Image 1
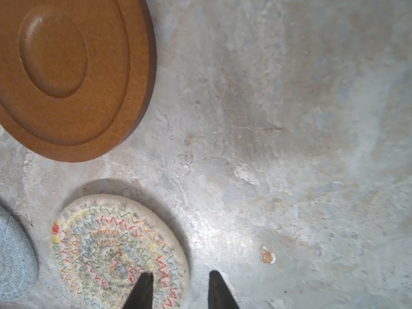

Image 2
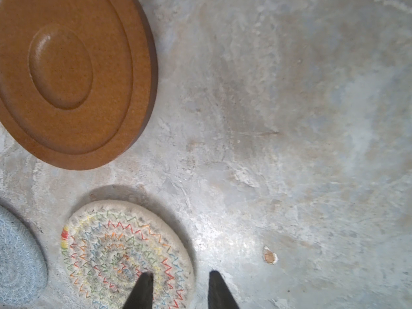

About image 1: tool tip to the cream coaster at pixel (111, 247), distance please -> The cream coaster at pixel (111, 247) sits 7.3 centimetres from the gripper's fingertips.
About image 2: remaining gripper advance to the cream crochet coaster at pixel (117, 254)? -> The approach depth from the fingertips to the cream crochet coaster at pixel (117, 254) is about 5.3 centimetres.
